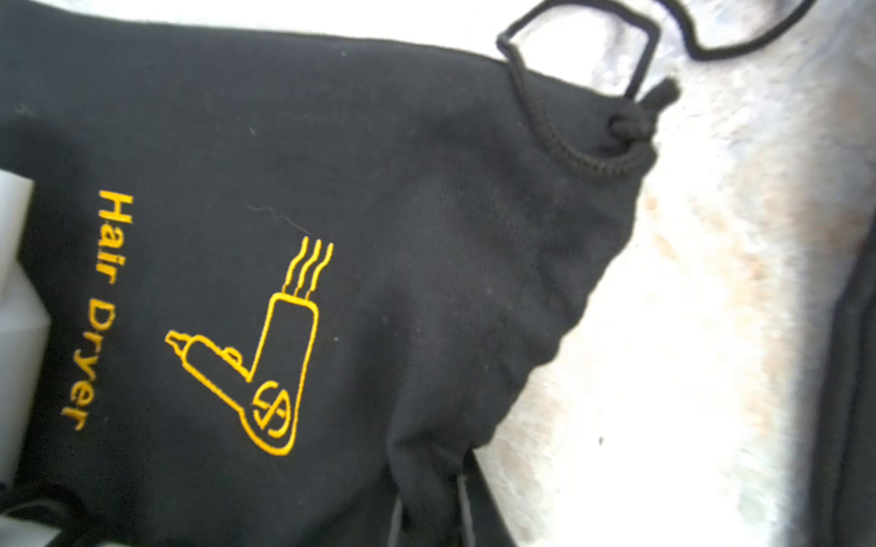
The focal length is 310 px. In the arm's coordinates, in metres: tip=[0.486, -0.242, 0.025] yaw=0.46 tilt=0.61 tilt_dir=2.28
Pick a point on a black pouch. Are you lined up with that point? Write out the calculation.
Black pouch: pixel (378, 166)
Where the gripper would land if lowered straight down: (432, 452)
Gap right in the image ~ -0.017 m
Gap up in the image ~ 0.085 m
Image right, in the arm's axes = (cos(yaw), sin(yaw)) = (cos(0.46), sin(0.46)) = (0.896, 0.444)
Image up, in the arm's axes = (-sin(yaw), cos(yaw)) = (-0.444, 0.896)
Move = gap right * image right + gap up * image up = -0.017 * (0.896, 0.444) + 0.085 * (-0.444, 0.896) = (-0.053, 0.069) m
Goal = tip + move = (0.486, -0.242) + (-0.053, 0.069) = (0.433, -0.173) m
Length of the move = sqrt((-0.053)**2 + 0.069**2) = 0.087 m
Lined up (within 0.02 m)? 0.087 >= 0.02, so no
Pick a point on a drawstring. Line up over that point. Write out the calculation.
Drawstring: pixel (544, 137)
Where the gripper would land if lowered straight down: (432, 452)
Gap right in the image ~ 0.035 m
Gap up in the image ~ 0.086 m
Image right, in the arm's axes = (cos(yaw), sin(yaw)) = (cos(0.46), sin(0.46)) = (0.896, 0.444)
Image up, in the arm's axes = (-sin(yaw), cos(yaw)) = (-0.444, 0.896)
Move = gap right * image right + gap up * image up = 0.035 * (0.896, 0.444) + 0.086 * (-0.444, 0.896) = (-0.007, 0.093) m
Goal = tip + move = (0.486, -0.242) + (-0.007, 0.093) = (0.479, -0.149) m
Length of the move = sqrt((-0.007)**2 + 0.093**2) = 0.093 m
Lined up already (within 0.02 m)? 0.093 >= 0.02, so no
